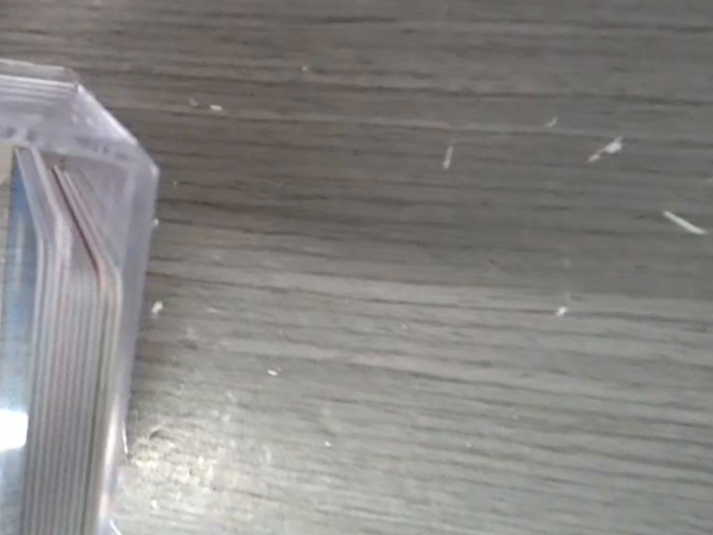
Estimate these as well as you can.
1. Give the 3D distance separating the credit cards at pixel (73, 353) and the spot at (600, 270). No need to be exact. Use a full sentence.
Going straight from the credit cards at pixel (73, 353) to the spot at (600, 270) covers 10 centimetres.
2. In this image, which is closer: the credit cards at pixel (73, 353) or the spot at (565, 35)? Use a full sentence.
Of the credit cards at pixel (73, 353) and the spot at (565, 35), the one in front from the camera's view is the credit cards at pixel (73, 353).
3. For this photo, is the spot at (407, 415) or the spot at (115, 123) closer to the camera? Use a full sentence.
In this photo, of the spot at (407, 415) and the spot at (115, 123), the one closer to the camera is the spot at (115, 123).
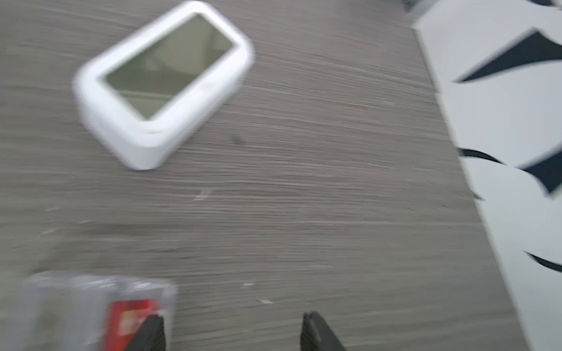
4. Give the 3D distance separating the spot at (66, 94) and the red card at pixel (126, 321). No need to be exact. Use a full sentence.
Going straight from the spot at (66, 94) to the red card at pixel (126, 321) covers 17 centimetres.
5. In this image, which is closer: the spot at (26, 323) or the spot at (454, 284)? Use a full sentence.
Of the spot at (26, 323) and the spot at (454, 284), the one in front from the camera's view is the spot at (26, 323).
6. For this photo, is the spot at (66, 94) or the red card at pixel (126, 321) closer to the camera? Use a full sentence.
In this photo, of the spot at (66, 94) and the red card at pixel (126, 321), the one closer to the camera is the red card at pixel (126, 321).
